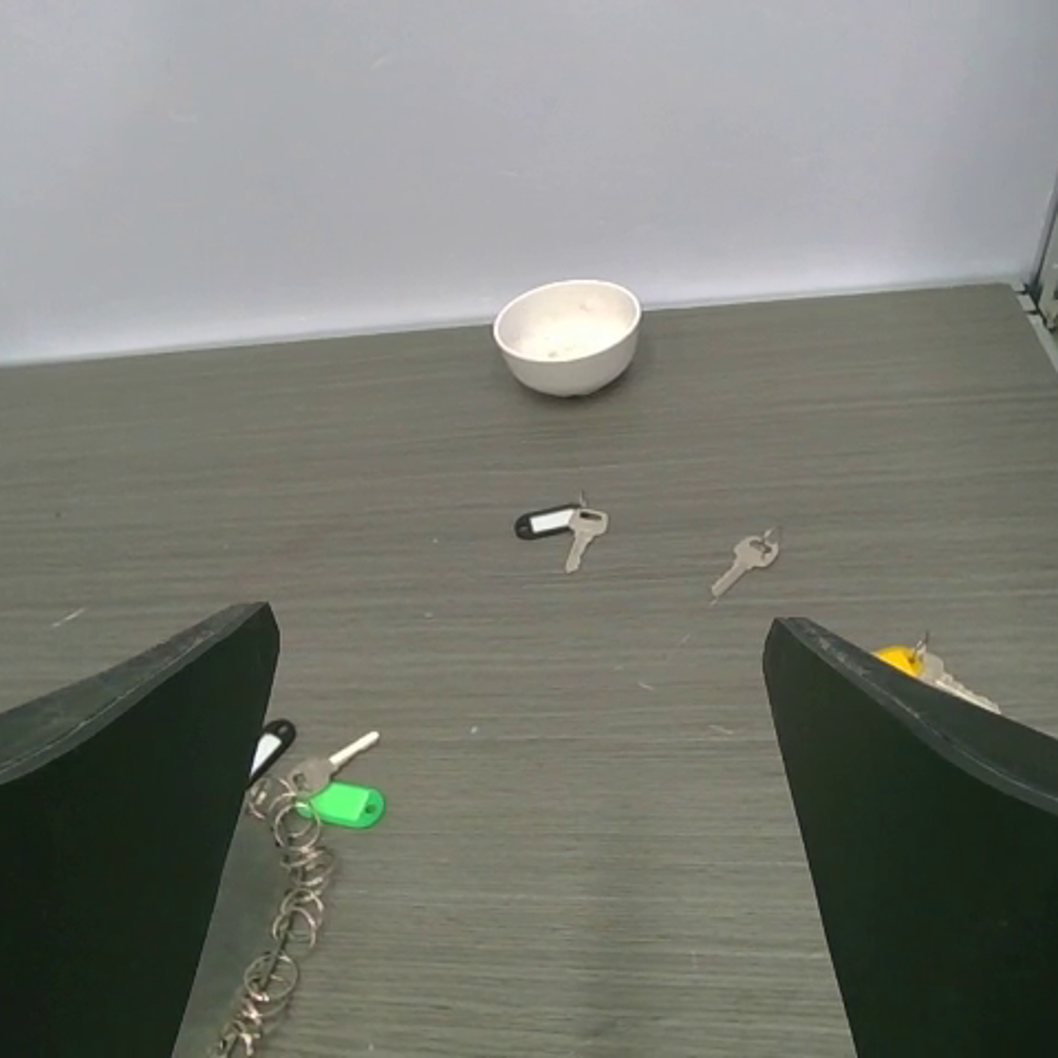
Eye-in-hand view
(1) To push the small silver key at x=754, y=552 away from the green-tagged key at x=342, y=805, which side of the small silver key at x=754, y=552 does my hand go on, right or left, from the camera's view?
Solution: left
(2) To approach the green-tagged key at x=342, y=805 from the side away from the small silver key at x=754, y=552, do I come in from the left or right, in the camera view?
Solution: left
